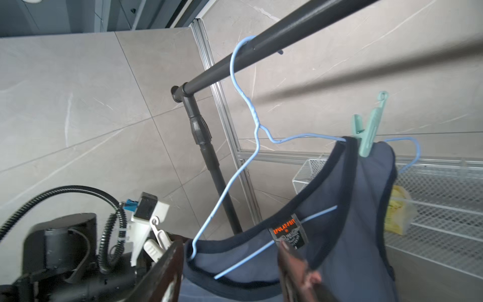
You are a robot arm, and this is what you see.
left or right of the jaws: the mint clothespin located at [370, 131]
right

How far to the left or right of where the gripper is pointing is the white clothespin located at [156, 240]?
11.2 centimeters to the left

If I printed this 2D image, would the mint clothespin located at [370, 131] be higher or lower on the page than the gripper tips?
higher

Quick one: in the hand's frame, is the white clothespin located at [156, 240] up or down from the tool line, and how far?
12.9 centimeters down

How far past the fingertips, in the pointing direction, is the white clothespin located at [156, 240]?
10.1 centimeters

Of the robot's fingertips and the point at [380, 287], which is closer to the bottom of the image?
the point at [380, 287]

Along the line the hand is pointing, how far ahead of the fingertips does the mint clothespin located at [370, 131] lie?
14.0 centimeters

